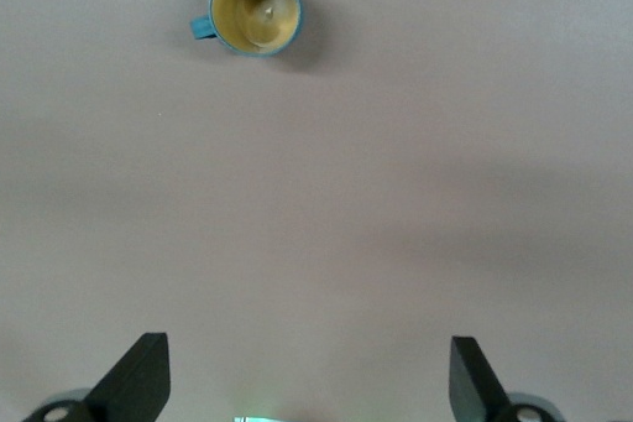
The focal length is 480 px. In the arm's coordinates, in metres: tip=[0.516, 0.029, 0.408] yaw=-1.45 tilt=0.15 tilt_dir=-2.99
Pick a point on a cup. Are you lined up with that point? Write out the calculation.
Cup: at (255, 10)
Spot straight below the gripper: (330, 131)
Error right in the picture ≈ -0.081 m
Error up in the picture ≈ 0.138 m
Picture right, in the arm's axes = (cos(yaw), sin(yaw)) = (cos(-1.45), sin(-1.45)) = (0.121, -0.993)
Picture up, in the arm's axes = (-sin(yaw), cos(yaw)) = (0.993, 0.121)
Move = error right * picture right + error up * picture up = -0.081 * (0.121, -0.993) + 0.138 * (0.993, 0.121) = (0.127, 0.097) m
Target = tip + move = (0.516, 0.029) + (0.127, 0.097) = (0.643, 0.126) m
Distance to move = sqrt(0.127^2 + 0.097^2) = 0.160 m
Lined up (within 0.02 m)? 0.160 >= 0.02, so no
